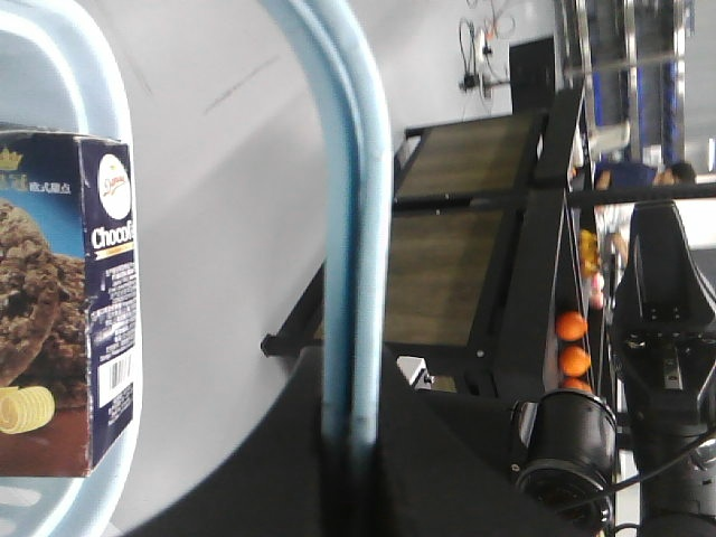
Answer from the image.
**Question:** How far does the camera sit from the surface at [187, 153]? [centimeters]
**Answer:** 131.2

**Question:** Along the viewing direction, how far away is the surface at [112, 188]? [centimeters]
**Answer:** 20.6

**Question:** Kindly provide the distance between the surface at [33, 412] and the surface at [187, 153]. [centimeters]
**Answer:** 112.9

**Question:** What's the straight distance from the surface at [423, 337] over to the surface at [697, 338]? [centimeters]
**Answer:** 106.7

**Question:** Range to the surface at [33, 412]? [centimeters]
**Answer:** 24.6

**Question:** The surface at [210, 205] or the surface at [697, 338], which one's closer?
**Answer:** surface at [697, 338]

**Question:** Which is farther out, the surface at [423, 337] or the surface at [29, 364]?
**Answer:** surface at [423, 337]

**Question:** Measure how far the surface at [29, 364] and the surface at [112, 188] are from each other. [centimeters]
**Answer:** 9.4

